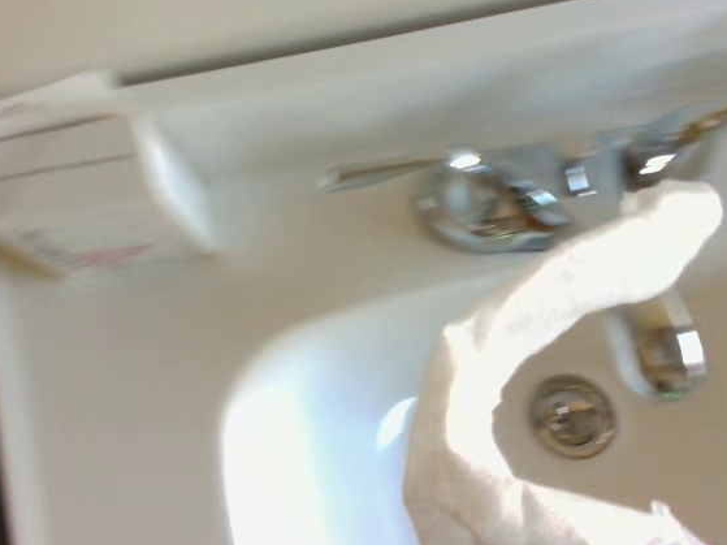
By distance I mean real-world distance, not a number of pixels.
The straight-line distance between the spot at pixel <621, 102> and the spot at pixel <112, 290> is 0.38 m.
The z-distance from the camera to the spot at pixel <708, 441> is 0.51 m.
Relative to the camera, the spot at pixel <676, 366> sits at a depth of 0.51 m.
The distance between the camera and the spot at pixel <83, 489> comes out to 0.47 m.
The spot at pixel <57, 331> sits 0.50 m from the camera.
